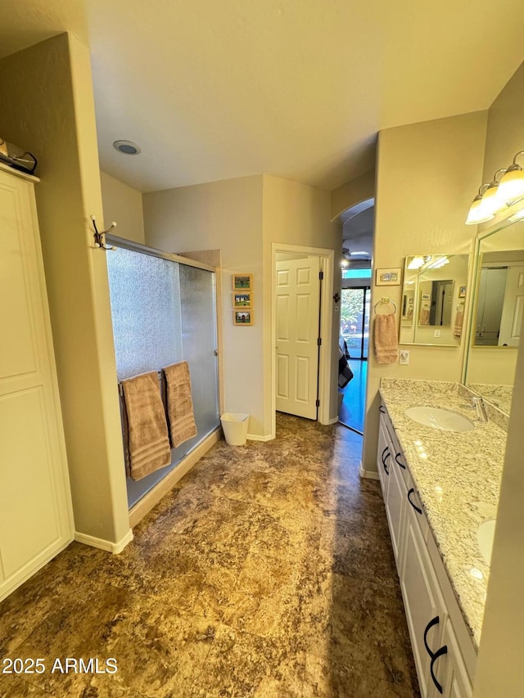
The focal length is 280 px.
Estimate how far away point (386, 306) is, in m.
2.115
